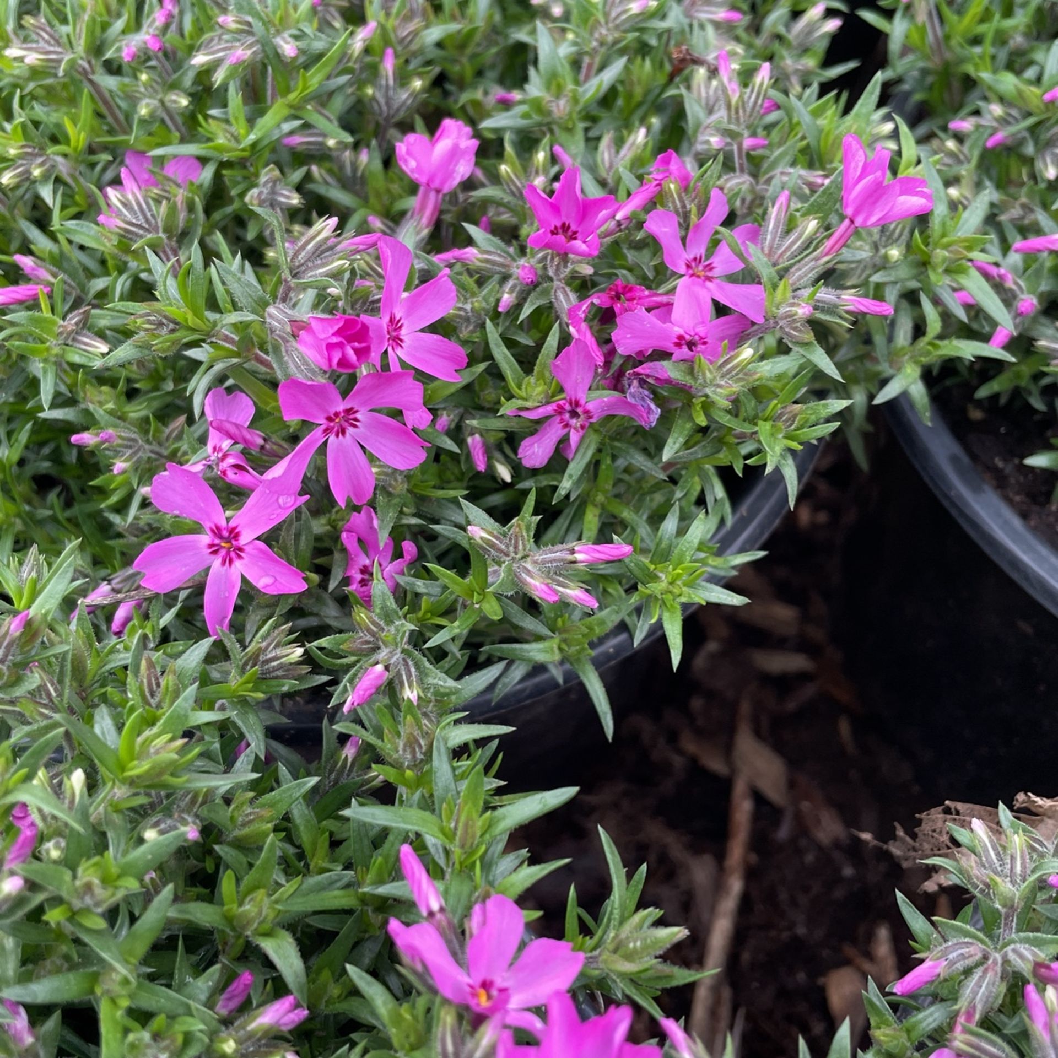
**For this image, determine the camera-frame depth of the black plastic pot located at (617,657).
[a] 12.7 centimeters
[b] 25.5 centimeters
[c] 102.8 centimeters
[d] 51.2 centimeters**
[b]

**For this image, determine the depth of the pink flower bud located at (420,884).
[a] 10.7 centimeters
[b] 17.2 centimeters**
[b]

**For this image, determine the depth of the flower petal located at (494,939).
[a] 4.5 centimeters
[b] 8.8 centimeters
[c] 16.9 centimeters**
[c]

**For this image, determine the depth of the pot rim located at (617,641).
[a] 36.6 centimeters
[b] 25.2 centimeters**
[b]

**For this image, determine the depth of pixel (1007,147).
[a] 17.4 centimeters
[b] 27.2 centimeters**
[b]

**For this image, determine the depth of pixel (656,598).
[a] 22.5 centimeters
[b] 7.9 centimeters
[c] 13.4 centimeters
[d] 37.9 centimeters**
[a]

